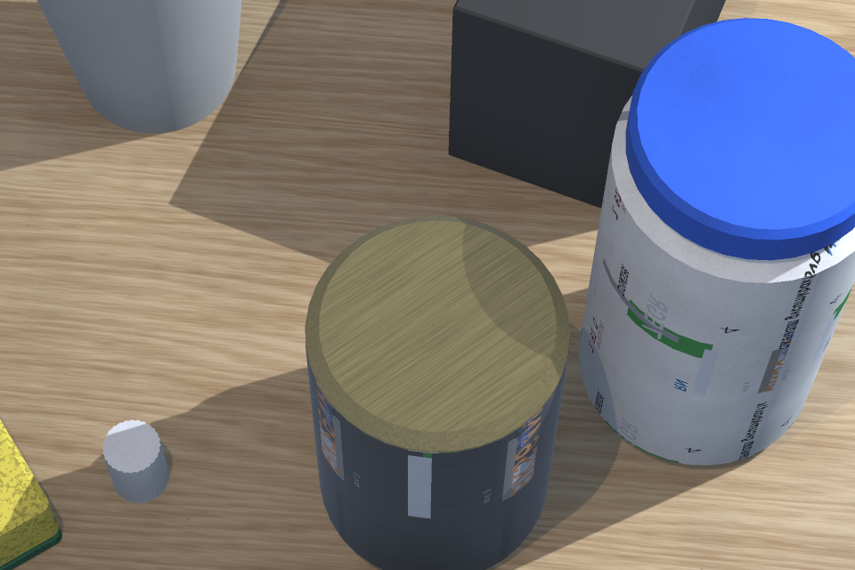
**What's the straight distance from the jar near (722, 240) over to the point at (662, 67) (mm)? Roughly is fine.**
53 millimeters.

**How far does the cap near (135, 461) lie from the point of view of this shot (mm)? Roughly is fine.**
625 millimeters.

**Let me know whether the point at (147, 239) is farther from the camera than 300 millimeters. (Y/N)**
Y.

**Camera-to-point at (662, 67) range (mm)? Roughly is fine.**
546 millimeters.

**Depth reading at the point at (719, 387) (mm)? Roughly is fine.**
595 millimeters.

